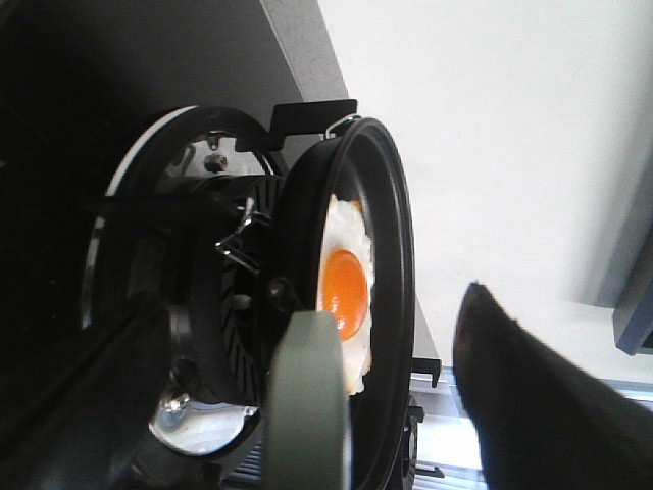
farther from viewpoint pixel column 100, row 119 vs pixel column 192, row 469: pixel column 192, row 469
less depth (pixel column 504, row 301 vs pixel column 135, row 44): pixel column 135, row 44
Euclidean pixel column 444, row 71–pixel column 135, row 44 (cm): 31.1
pixel column 563, row 410 camera range (cm): 7.6
